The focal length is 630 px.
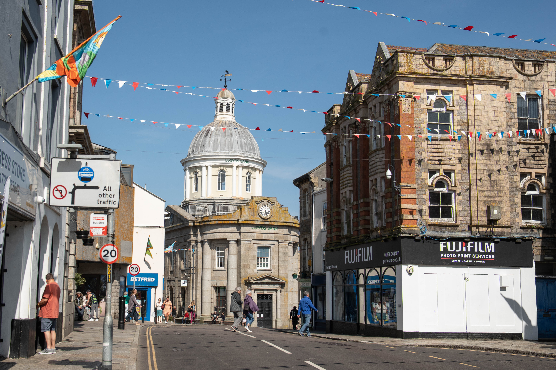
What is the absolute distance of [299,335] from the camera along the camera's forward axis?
26267 mm

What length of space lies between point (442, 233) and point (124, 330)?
13.0 m

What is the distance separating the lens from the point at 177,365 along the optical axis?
41.4 ft

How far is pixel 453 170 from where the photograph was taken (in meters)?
25.2

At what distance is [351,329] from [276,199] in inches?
1337

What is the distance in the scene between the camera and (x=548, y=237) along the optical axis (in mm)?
25120

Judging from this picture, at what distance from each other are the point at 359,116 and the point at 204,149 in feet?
147

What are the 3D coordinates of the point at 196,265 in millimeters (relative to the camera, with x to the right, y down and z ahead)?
(-7910, 7834, 60360)

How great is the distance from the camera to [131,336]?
67.2ft

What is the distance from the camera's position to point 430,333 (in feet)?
76.9

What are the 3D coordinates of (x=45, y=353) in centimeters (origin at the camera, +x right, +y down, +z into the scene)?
(-497, 360, 1335)

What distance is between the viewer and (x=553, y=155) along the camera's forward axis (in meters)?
25.7

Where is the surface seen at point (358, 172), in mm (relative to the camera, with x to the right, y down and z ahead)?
(3868, -617, 30042)

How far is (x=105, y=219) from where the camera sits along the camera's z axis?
1708cm

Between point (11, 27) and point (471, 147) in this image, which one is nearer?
point (11, 27)

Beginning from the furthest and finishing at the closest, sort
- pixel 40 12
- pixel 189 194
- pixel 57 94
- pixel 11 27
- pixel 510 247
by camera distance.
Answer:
pixel 189 194, pixel 510 247, pixel 57 94, pixel 40 12, pixel 11 27

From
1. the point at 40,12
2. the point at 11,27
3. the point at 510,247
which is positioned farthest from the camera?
the point at 510,247

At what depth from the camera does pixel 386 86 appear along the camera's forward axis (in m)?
26.6

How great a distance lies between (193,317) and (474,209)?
32.6m

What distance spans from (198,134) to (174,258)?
16526 mm

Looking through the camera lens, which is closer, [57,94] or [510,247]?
[57,94]

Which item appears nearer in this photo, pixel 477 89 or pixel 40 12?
pixel 40 12

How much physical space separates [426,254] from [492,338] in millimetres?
3984
